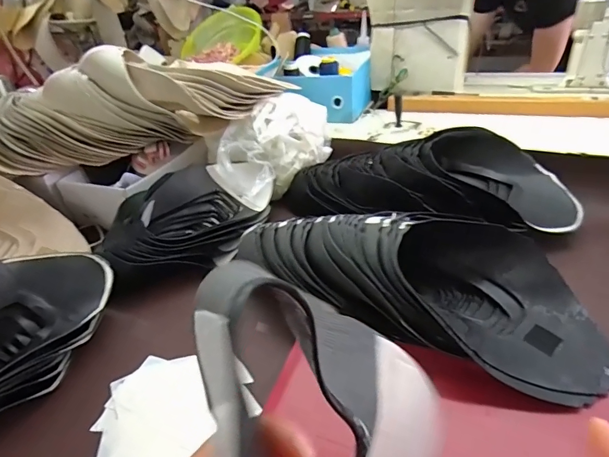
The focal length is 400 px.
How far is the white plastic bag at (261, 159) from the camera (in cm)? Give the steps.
Edge pixels: (215, 182), (326, 107)
Physical span: about 23.8 cm
Apparent span = sqrt((326 - 215)^2 + (182 - 107)^2) = 134 px
Distance = focal length * physical span / apparent span = 400 * 23.8 / 134 = 71.0 cm
